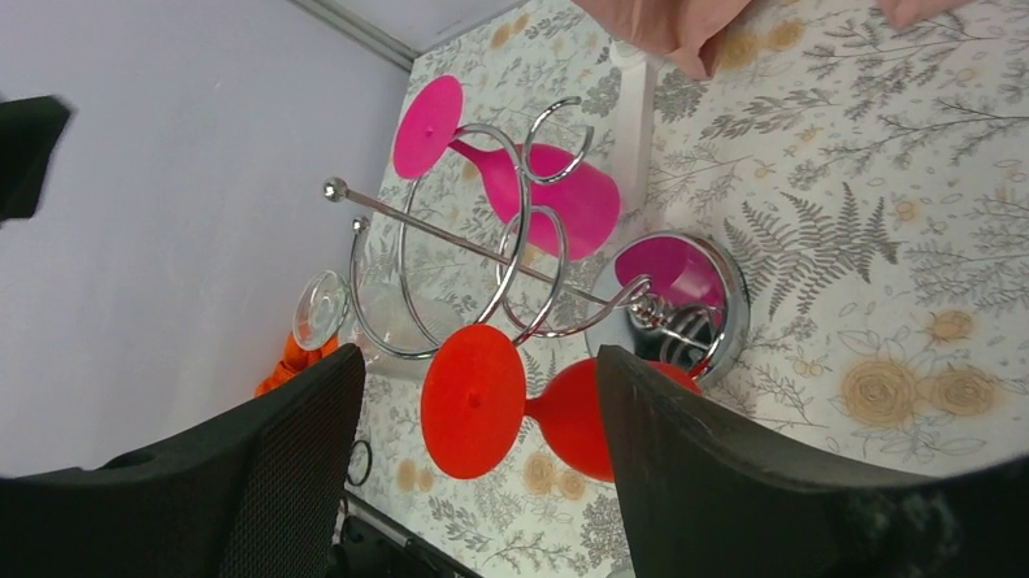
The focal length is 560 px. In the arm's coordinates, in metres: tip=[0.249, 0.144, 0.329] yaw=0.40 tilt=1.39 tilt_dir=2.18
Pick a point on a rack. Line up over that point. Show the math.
Rack: at (687, 309)
Where the gripper would land: (866, 454)
Error right in the image ~ -0.091 m
Error up in the image ~ 0.118 m
Image right, in the arm's axes = (cos(yaw), sin(yaw)) = (cos(0.40), sin(0.40)) = (0.921, 0.389)
Image up, in the arm's axes = (-sin(yaw), cos(yaw)) = (-0.389, 0.921)
Move = error right * image right + error up * image up = -0.091 * (0.921, 0.389) + 0.118 * (-0.389, 0.921) = (-0.130, 0.073) m
Target = tip + move = (0.249, 0.144) + (-0.130, 0.073) = (0.119, 0.217) m
Length of the move = sqrt((-0.130)**2 + 0.073**2) = 0.149 m
Lined up before moving (within 0.02 m)? 0.149 >= 0.02, so no
